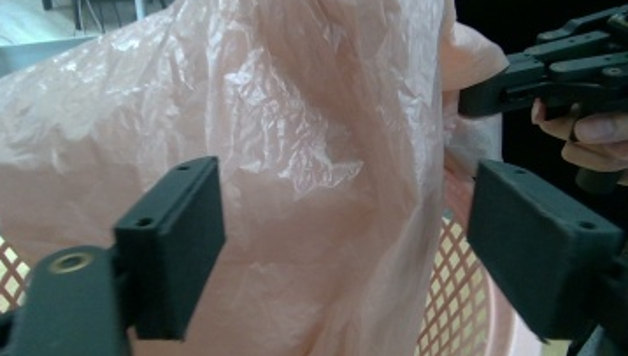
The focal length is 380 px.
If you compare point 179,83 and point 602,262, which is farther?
point 179,83

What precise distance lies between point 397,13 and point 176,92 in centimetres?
10.5

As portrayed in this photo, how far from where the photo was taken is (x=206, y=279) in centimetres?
9.4

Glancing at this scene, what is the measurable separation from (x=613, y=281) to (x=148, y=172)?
0.168m

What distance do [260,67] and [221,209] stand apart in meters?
0.096

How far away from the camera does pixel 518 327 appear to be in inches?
5.63

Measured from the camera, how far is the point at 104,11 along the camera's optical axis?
90.58 inches

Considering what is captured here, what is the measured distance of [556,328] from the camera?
0.077 metres

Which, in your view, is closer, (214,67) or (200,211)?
(200,211)

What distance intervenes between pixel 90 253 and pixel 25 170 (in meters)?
0.137

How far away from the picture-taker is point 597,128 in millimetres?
202

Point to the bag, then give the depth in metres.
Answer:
(302, 137), 0.173 metres

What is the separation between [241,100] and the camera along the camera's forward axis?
17.8cm

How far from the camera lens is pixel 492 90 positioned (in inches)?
7.82

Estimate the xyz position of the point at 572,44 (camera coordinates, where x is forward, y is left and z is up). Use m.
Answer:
(0.205, -0.141, 0.073)

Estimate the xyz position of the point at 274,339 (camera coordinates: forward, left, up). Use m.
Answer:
(0.177, 0.019, -0.076)

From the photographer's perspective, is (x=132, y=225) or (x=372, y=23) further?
(x=372, y=23)

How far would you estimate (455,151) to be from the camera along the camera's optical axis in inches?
8.81
